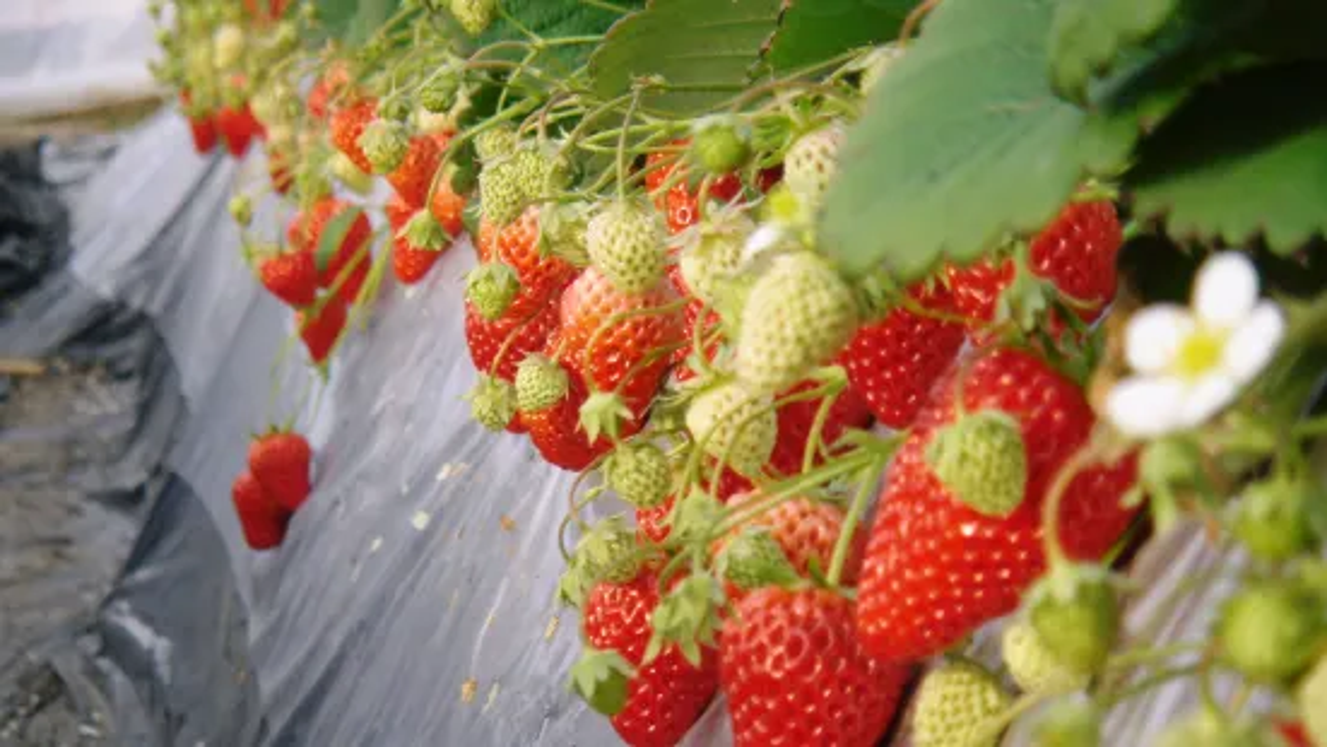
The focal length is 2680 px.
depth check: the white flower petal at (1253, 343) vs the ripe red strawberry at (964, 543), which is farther ripe red strawberry
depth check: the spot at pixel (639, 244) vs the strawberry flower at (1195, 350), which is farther spot at pixel (639, 244)
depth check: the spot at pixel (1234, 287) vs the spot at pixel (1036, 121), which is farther spot at pixel (1036, 121)
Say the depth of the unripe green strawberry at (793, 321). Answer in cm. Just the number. 42.3
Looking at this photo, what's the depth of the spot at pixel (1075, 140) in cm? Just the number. 40.8
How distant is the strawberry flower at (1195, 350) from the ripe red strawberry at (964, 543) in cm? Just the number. 9.8
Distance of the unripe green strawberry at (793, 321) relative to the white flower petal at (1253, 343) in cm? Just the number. 9.9
